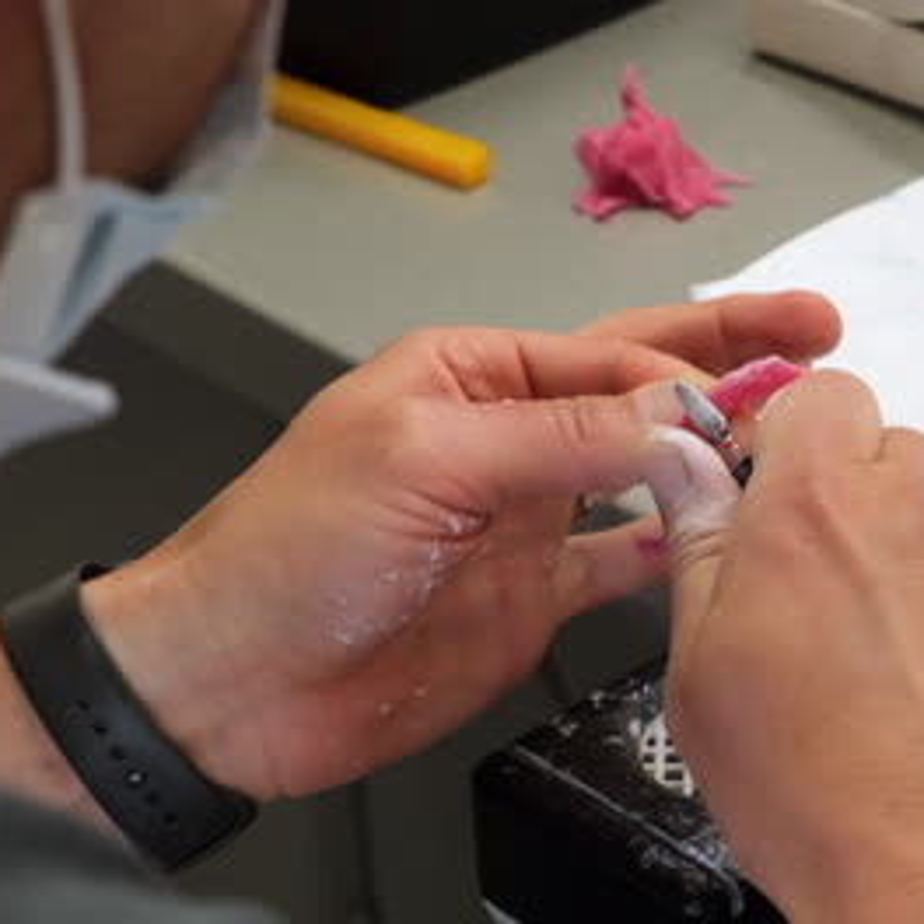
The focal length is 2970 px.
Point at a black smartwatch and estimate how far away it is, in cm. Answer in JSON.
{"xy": [113, 729], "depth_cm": 68.3}
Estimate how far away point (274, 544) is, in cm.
67.4
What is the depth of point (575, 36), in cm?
93.0
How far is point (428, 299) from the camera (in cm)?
78.1
